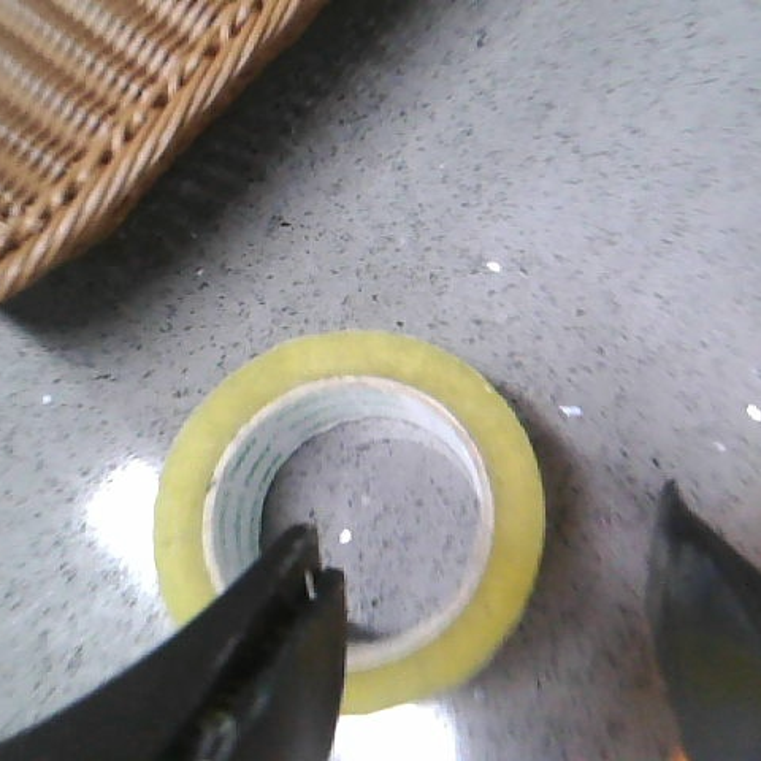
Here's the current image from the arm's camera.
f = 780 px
In the picture, is the brown basket @ <92, 87> further left or further right than the tape @ <314, 384>?
Answer:
left
Against the tape @ <314, 384>, is the brown basket @ <92, 87> down or up in the picture?
Answer:
up
